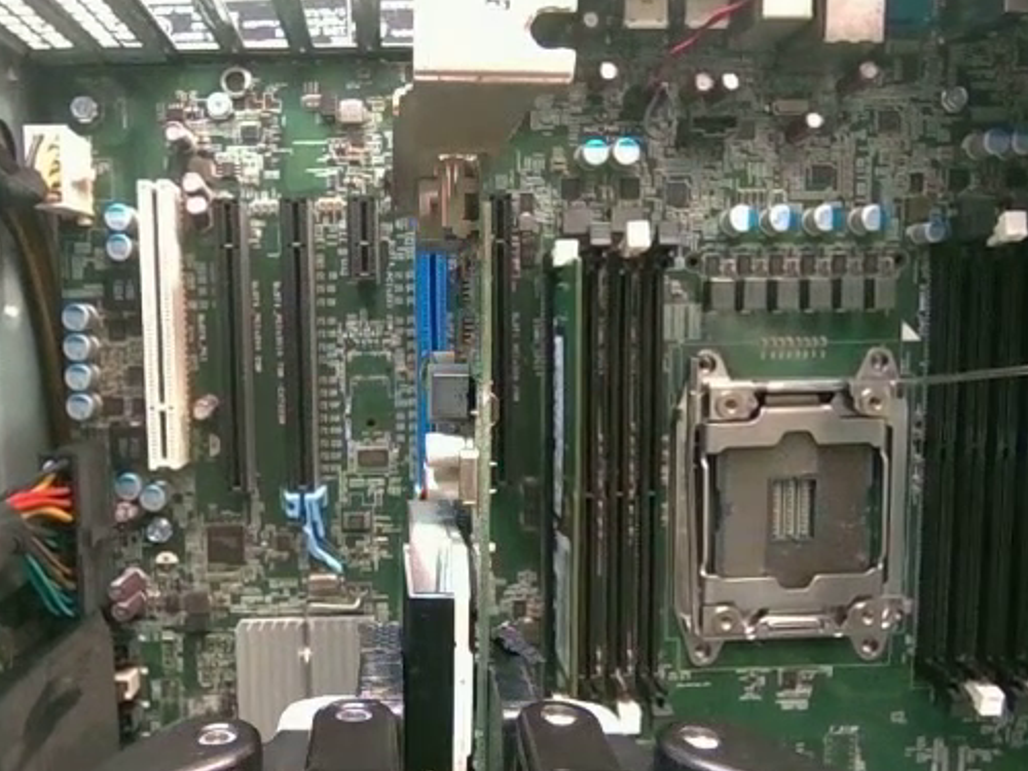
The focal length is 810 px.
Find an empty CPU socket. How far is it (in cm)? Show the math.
Location: (792, 517)
Endpoints: (786, 381), (792, 638)
Size in the image = sqrt((792 - 786)**2 + (638 - 381)**2) = 257 px
Real size ~ 8.3 cm
Distance from the camera = focal length * real size / size in the image = 810 * 8.3 / 257 = 26.2 cm
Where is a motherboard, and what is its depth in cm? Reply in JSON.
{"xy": [366, 430], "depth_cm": 25.6}
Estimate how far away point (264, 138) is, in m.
0.248
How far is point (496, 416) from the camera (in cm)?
25.3
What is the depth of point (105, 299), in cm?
25.1
